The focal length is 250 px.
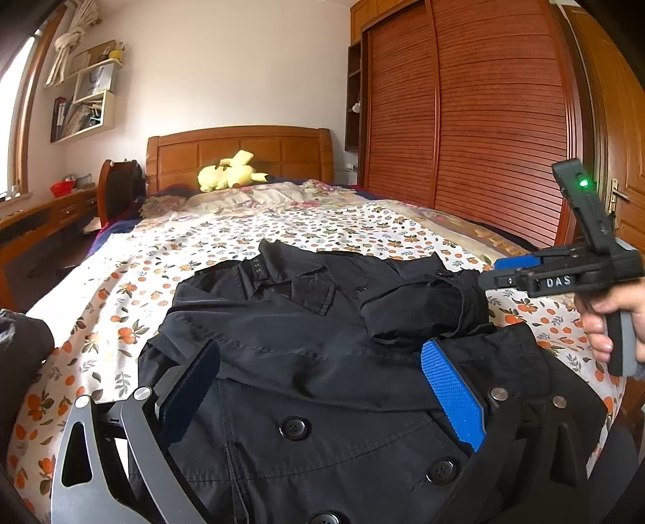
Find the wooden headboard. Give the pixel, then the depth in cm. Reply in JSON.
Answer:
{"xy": [279, 149], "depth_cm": 173.4}

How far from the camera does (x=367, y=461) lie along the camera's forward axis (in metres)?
0.152

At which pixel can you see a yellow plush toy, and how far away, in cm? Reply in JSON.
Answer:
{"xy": [230, 175], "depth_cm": 148.3}

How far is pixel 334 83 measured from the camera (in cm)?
172.7

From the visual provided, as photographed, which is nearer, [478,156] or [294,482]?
[294,482]

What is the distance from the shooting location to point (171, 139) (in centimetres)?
141.1

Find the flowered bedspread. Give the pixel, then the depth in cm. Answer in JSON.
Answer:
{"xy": [226, 238], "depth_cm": 73.5}

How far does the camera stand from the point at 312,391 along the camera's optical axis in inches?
8.34

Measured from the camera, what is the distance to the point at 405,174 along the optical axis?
1302mm

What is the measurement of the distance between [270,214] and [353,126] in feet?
4.623

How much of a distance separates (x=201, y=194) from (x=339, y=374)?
5.060 feet

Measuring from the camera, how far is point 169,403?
62 mm

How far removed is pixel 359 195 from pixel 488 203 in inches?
33.09

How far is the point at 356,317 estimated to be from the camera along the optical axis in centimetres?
36.1

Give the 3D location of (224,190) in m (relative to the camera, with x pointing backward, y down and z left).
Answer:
(-1.435, -0.513, 0.613)

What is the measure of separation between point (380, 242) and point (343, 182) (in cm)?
155.0

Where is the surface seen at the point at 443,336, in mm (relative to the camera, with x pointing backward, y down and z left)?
(-265, 78, -147)

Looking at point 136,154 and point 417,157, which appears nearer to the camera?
point 417,157

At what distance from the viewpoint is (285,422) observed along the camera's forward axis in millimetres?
190

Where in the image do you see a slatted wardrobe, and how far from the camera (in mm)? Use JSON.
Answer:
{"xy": [476, 121], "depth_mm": 763}

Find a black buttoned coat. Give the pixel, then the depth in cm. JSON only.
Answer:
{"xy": [306, 355], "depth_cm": 27.1}

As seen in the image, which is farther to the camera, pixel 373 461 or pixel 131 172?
pixel 131 172
